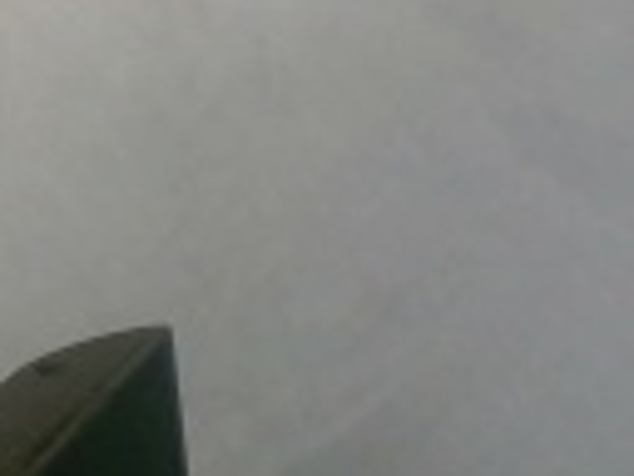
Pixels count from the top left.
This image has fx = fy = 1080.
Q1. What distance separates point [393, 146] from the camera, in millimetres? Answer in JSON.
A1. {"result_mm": 143}

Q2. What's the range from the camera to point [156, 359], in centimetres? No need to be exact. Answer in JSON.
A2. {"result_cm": 9}

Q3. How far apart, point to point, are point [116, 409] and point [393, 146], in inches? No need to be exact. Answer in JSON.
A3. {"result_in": 3}

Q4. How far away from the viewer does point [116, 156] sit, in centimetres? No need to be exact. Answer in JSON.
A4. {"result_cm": 15}

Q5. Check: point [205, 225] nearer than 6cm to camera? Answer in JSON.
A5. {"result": false}

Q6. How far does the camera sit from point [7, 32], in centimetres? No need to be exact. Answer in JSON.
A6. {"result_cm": 16}

